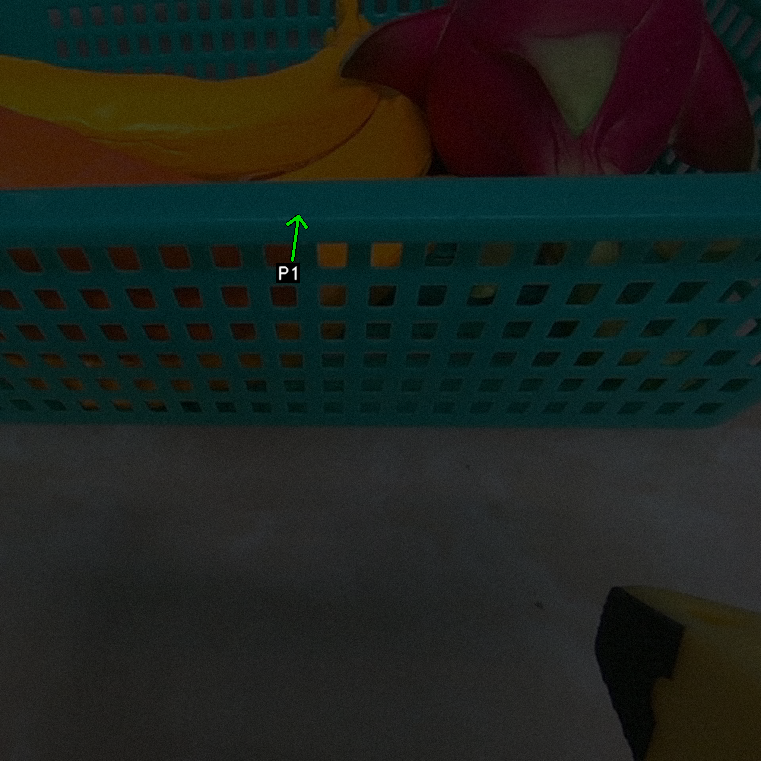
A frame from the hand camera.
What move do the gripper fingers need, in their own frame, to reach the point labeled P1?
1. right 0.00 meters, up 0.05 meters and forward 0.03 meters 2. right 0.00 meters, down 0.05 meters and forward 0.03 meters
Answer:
1. right 0.00 meters, up 0.05 meters and forward 0.03 meters
